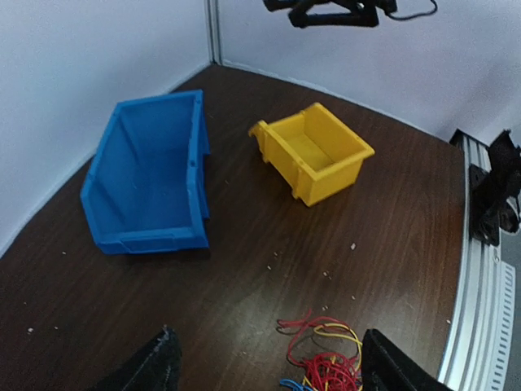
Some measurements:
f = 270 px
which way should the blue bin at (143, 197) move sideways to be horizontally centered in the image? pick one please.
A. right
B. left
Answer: A.
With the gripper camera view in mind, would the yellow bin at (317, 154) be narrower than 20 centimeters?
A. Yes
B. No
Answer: A.
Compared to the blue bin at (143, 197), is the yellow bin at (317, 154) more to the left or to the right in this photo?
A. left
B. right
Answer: B.
